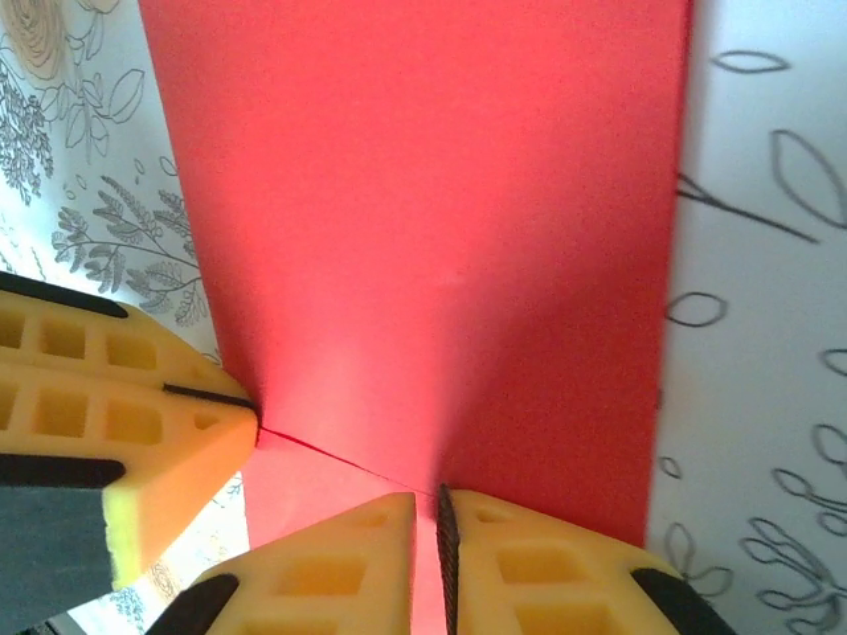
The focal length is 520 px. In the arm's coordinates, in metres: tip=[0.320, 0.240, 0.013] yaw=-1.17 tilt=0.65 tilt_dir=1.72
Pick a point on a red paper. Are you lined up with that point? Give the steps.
Red paper: at (428, 185)
Where the gripper would land if it went straight down: (441, 507)
Error right in the image ≈ 0.000 m
Error up in the image ≈ 0.057 m
Image right, in the arm's axes = (cos(yaw), sin(yaw)) = (cos(-1.17), sin(-1.17)) = (0.390, -0.921)
Image up, in the arm's axes = (-sin(yaw), cos(yaw)) = (0.921, 0.390)
Move = error right × image right + error up × image up = 0.000 × (0.390, -0.921) + 0.057 × (0.921, 0.390) = (0.052, 0.022) m
Target = tip + move = (0.320, 0.240) + (0.052, 0.022) = (0.372, 0.262) m
Length of the move = √(0.052² + 0.022²) = 0.056 m
Lined up (within 0.02 m)? 0.056 ≥ 0.02, so no
